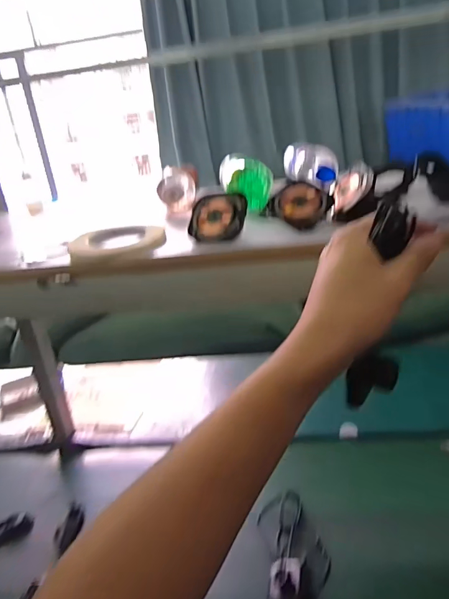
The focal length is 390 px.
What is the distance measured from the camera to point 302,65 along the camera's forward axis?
2320 millimetres

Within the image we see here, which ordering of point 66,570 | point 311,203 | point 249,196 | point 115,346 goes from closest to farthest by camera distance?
point 66,570
point 311,203
point 249,196
point 115,346

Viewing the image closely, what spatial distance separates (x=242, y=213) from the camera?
38.1 cm

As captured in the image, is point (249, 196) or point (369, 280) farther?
point (249, 196)

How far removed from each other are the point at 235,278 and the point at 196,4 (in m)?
2.009

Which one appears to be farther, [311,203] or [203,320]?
[203,320]

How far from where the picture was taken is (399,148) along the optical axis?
1.873 metres

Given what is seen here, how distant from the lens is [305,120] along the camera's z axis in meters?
2.475

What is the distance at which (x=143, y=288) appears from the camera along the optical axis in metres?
1.216

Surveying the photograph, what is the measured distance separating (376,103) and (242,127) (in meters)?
0.906

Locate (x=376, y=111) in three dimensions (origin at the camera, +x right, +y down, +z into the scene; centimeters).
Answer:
(100.4, -124.7, 235.3)

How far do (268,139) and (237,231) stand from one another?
2401 mm

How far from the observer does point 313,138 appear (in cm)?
250.9

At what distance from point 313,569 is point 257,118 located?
8.092 ft

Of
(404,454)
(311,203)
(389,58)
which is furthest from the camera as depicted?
(389,58)

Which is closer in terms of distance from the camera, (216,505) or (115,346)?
(216,505)

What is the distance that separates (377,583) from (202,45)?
270.7 cm

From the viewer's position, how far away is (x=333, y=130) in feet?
8.184

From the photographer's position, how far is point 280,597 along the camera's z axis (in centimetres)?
65.6

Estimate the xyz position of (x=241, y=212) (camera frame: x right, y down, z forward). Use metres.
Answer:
(0.018, -0.088, 0.381)

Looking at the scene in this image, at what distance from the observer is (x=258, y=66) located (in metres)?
2.375

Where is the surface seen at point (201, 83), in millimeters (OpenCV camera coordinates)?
(-151, -1448, 2453)
